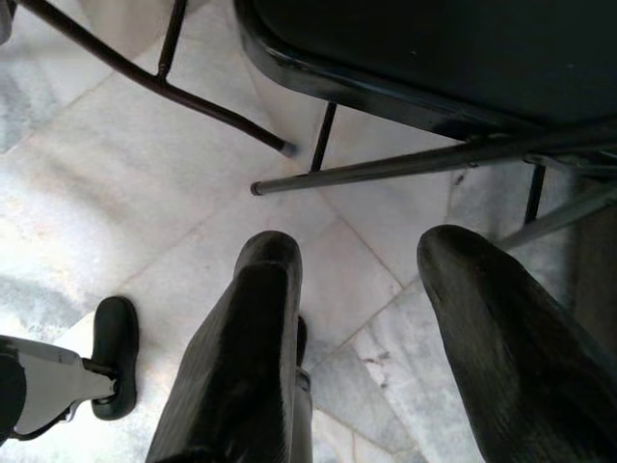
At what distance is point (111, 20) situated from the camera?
2.372ft

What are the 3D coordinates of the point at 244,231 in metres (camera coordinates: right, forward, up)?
(-0.112, 0.681, -0.006)

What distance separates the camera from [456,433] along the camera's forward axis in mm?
656

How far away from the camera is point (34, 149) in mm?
693

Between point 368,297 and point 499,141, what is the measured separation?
0.417 m

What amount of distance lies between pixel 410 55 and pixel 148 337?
59.3 cm

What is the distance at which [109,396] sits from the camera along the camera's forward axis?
1.976 feet

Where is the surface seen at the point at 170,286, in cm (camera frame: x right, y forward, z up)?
(-23.7, 66.8, -9.9)

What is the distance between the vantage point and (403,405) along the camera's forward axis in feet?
2.163

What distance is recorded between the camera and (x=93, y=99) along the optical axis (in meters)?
0.704

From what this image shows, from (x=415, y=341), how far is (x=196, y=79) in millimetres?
607

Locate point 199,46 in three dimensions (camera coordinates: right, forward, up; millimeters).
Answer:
(-202, 717, 336)

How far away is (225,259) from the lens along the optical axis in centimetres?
67.5

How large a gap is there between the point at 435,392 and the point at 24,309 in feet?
2.341

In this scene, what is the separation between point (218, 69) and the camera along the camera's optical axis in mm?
712

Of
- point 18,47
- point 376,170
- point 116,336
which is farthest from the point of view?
point 18,47

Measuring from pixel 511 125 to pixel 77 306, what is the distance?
0.693 meters

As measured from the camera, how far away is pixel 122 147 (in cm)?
69.4

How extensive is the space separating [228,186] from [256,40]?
40.8cm

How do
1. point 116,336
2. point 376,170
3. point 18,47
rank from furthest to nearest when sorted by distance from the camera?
point 18,47, point 116,336, point 376,170

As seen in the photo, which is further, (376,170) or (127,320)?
(127,320)

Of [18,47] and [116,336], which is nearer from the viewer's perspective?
[116,336]

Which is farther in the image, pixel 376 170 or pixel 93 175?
pixel 93 175
